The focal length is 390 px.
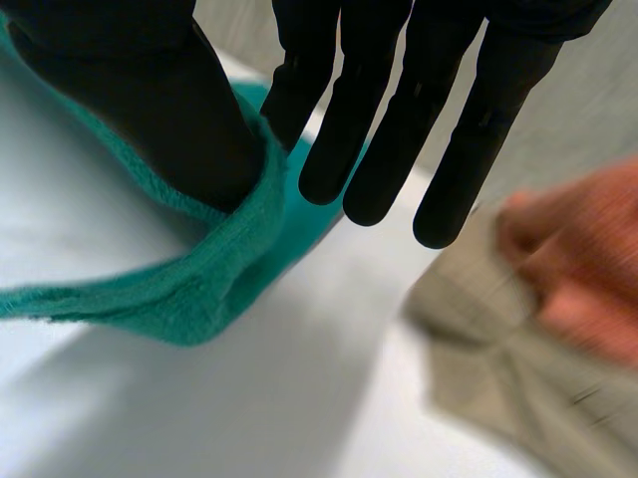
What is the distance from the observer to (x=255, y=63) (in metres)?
0.637

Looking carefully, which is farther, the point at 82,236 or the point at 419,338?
the point at 419,338

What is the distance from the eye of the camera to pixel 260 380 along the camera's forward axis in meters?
0.170

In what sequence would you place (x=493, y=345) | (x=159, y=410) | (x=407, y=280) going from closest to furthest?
(x=159, y=410), (x=493, y=345), (x=407, y=280)

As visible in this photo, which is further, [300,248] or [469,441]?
[300,248]

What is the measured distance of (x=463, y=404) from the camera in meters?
0.200

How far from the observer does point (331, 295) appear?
0.240 m

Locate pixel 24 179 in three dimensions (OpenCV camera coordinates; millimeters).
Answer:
(-152, -29, 203)

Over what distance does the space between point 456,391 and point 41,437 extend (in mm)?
179

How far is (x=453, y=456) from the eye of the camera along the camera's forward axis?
0.182 meters

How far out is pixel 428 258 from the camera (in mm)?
344

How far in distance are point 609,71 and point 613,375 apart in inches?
18.55

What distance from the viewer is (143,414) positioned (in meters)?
0.138

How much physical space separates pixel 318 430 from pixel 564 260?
138mm

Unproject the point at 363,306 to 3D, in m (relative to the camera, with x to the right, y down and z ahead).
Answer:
(0.030, 0.044, 0.246)

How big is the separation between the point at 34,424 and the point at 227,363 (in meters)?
0.069

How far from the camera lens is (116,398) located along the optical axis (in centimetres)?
13.8

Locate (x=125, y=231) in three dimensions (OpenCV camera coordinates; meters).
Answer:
(-0.100, -0.002, 0.205)

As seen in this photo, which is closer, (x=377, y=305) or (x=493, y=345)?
(x=493, y=345)

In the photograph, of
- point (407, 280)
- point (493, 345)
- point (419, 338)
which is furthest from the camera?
point (407, 280)

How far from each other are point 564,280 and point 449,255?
58 millimetres

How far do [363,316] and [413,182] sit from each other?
331mm

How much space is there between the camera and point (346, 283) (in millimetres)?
259
